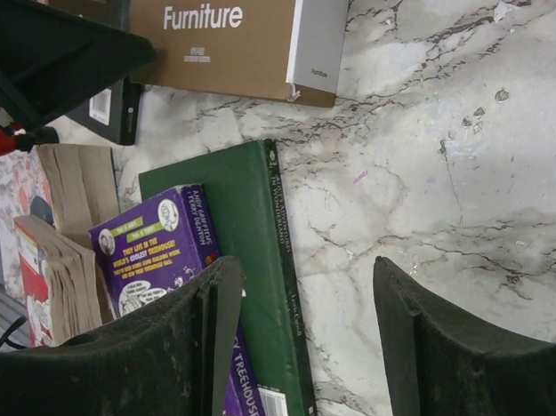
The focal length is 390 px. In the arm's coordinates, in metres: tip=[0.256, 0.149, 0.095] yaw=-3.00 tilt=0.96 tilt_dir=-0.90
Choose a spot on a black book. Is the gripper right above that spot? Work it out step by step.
Black book: at (106, 115)
Spot straight below the gripper: (397, 238)
Offset right in the picture ≈ -0.270 m
Offset up in the picture ≈ 0.094 m
Picture right, in the arm's axes = (cos(yaw), sin(yaw)) = (cos(-3.00), sin(-3.00)) = (-0.990, -0.141)
Picture up, in the arm's axes = (-sin(yaw), cos(yaw)) = (0.141, -0.990)
Move = offset right × picture right + offset up × picture up = -0.270 × (-0.990, -0.141) + 0.094 × (0.141, -0.990) = (0.281, -0.055) m
Goal = tip + move = (0.256, 0.149) + (0.281, -0.055) = (0.537, 0.094) m
Distance to move = √(0.281² + (-0.055)²) = 0.286 m
Lined up (within 0.02 m)? 0.286 ≥ 0.02, so no
